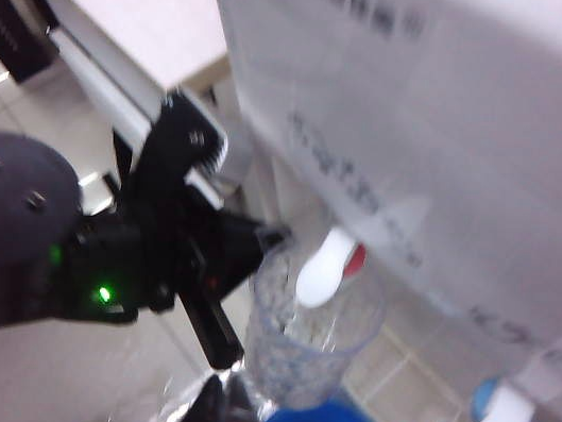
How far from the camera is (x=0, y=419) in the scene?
1022 millimetres

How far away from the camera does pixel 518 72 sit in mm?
111

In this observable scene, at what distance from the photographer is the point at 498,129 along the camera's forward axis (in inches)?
4.91

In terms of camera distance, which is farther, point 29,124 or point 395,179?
point 29,124

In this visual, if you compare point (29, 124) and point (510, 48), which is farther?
point (29, 124)

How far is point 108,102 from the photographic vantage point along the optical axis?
2.184 ft

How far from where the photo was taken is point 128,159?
3.977ft

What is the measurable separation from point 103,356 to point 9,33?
37.69 inches

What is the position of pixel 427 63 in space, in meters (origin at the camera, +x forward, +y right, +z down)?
(0.131, 0.039, -0.040)

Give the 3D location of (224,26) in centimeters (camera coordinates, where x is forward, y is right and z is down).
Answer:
(22.2, -2.6, -8.6)

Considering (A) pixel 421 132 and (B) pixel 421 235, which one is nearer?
(A) pixel 421 132

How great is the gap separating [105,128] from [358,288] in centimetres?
124.7

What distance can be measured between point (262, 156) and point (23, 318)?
0.15 metres

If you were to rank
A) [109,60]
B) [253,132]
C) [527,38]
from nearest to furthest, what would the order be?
[527,38] → [253,132] → [109,60]

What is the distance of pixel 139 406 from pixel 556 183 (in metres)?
1.06

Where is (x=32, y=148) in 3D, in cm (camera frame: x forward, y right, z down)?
(20.3, -10.6, -2.7)

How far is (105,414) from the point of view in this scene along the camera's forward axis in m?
1.02

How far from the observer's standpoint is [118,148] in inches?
46.63

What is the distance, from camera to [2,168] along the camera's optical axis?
192mm

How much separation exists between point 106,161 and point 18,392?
60.1cm

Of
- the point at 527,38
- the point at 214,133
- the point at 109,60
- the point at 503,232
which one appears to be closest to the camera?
the point at 527,38

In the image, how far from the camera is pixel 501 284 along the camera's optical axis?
165 millimetres

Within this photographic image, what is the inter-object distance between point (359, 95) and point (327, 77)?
16 millimetres
